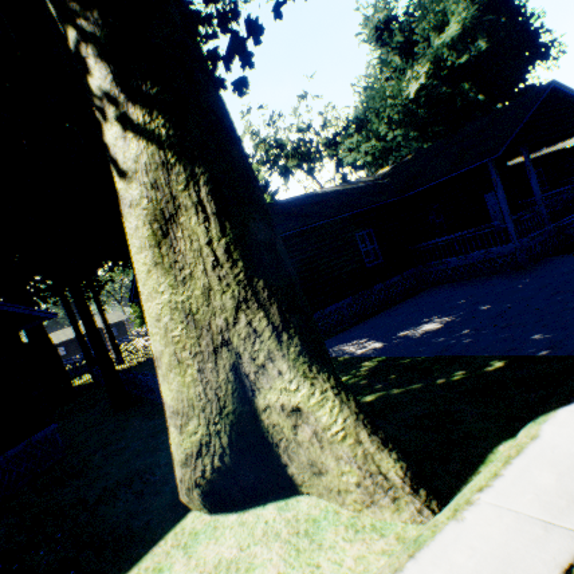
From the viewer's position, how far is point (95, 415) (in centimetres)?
1855

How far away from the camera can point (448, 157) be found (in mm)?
19504

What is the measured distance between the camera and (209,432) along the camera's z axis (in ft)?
21.3

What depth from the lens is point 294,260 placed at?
57.0 ft

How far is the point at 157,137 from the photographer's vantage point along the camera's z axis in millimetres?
6597

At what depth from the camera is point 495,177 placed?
16674mm

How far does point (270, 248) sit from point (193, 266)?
122 centimetres

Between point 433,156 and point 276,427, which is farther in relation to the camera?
point 433,156

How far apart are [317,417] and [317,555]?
5.26ft

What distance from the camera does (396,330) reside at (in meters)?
14.4

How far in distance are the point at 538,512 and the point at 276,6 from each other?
2090 cm

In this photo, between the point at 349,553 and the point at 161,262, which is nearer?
the point at 349,553

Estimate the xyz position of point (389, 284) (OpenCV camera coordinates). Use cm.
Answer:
(468, -7, 2003)

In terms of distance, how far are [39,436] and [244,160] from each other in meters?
11.1

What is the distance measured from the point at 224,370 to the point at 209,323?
75 centimetres

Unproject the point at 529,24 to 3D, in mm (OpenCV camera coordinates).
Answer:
(26637, -28949, 49636)

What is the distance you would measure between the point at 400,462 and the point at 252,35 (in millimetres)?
18869

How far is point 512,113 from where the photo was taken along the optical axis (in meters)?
18.5

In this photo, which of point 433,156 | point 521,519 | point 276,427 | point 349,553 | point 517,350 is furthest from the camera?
point 433,156

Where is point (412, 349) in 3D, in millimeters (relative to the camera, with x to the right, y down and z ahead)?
(3356, 1695, 11708)

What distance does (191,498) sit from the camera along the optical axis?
6716 millimetres

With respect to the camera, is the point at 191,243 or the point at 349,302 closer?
the point at 191,243

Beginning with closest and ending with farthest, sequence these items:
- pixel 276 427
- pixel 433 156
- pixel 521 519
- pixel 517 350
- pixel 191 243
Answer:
1. pixel 521 519
2. pixel 276 427
3. pixel 191 243
4. pixel 517 350
5. pixel 433 156
